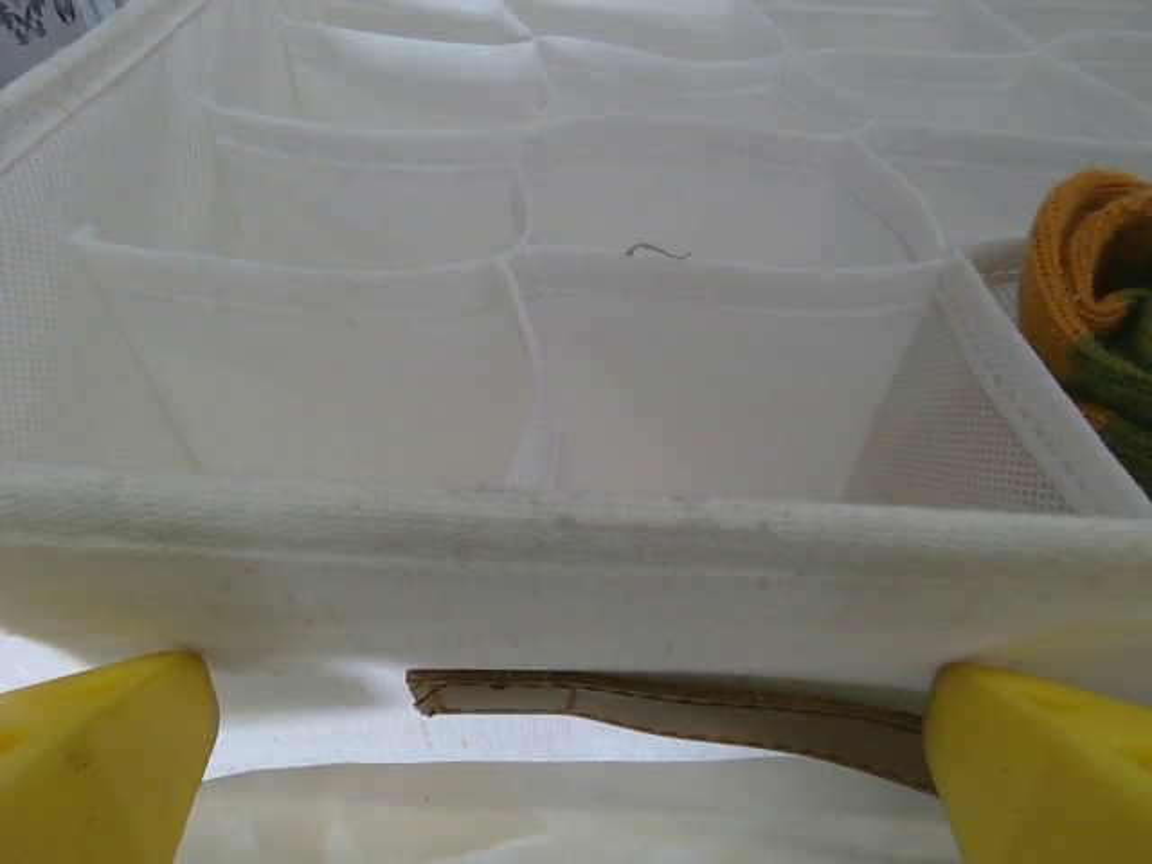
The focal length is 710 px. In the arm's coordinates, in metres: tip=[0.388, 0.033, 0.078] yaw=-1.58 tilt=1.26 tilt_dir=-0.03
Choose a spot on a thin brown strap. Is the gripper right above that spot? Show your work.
Thin brown strap: pixel (684, 708)
Spot straight below the gripper: (570, 696)
Offset right in the image ≈ 0.015 m
Offset up in the image ≈ 0.000 m
Image right, in the arm's axes = (cos(yaw), sin(yaw)) = (cos(-1.58), sin(-1.58)) = (-0.009, -1.000)
Image up, in the arm's axes = (-sin(yaw), cos(yaw)) = (1.000, -0.009)
Move = offset right * image right + offset up * image up = 0.015 * (-0.009, -1.000) + 0.000 * (1.000, -0.009) = (0.000, -0.015) m
New position = tip + move = (0.388, 0.033) + (0.000, -0.015) = (0.388, 0.018) m
Distance to move = sqrt(0.000^2 + (-0.015)^2) = 0.015 m
Lined up (within 0.02 m)? 0.015 < 0.02, so yes
